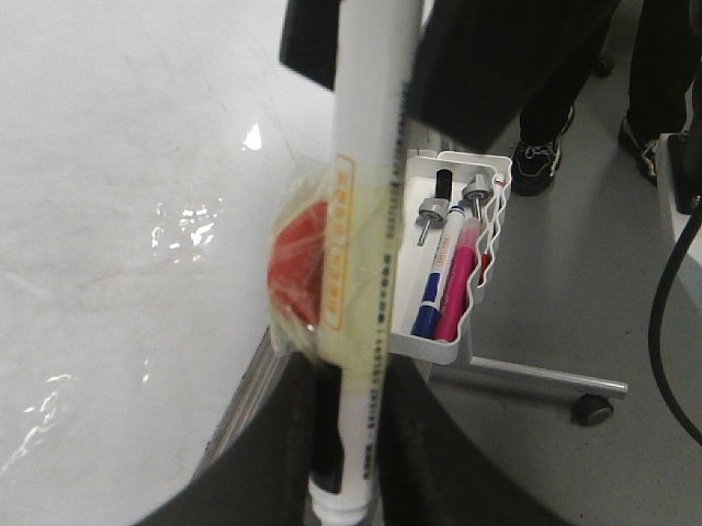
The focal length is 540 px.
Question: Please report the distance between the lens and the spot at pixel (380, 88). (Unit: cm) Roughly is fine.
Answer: 9

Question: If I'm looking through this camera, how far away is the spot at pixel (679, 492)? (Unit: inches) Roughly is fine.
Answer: 42

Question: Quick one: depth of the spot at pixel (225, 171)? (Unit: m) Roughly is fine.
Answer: 0.23

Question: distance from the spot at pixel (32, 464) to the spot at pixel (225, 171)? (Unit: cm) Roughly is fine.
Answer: 13

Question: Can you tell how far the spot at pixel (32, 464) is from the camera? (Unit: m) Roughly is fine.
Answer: 0.15

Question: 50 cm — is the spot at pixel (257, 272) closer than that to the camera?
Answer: Yes.

